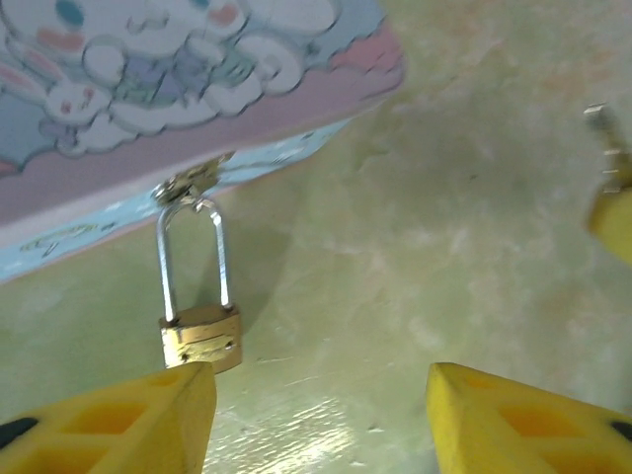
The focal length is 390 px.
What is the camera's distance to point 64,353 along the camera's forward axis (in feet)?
0.472

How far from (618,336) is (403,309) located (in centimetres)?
20.6

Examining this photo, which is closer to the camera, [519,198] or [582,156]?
[519,198]

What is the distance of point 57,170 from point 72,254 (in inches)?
2.96

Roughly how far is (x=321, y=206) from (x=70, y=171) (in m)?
0.129

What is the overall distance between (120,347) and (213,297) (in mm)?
41

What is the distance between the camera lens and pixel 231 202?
183 millimetres

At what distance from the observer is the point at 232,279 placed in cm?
17.6

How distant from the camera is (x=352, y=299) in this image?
20.1 centimetres

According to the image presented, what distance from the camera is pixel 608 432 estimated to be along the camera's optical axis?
60mm

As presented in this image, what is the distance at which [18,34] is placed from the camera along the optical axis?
0.297 feet

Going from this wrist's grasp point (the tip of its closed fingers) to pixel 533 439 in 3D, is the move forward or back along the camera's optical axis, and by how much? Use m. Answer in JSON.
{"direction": "back", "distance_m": 0.037}

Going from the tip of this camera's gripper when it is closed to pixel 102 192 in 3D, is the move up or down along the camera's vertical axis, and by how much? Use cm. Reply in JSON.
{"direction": "up", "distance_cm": 4.0}

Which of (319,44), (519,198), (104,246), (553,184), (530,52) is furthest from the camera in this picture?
(530,52)

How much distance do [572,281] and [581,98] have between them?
0.170m

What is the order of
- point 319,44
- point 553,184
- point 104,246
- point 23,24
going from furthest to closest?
point 553,184
point 104,246
point 319,44
point 23,24

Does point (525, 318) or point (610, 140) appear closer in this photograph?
point (610, 140)

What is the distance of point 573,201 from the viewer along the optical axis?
303 mm

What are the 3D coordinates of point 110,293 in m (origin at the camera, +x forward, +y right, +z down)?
(0.154, -0.082, 0.023)

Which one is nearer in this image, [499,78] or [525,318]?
[525,318]

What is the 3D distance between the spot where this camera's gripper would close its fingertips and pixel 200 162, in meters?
0.060

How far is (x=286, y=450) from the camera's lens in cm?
17.2

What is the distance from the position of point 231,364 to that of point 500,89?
0.271 m

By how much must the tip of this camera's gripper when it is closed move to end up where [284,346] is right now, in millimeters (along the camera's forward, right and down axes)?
(86, -16, 21)

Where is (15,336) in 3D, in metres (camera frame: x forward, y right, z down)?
(0.138, -0.108, 0.036)

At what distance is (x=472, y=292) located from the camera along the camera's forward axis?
0.782 ft

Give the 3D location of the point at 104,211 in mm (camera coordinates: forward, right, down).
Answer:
(109, -60, -7)
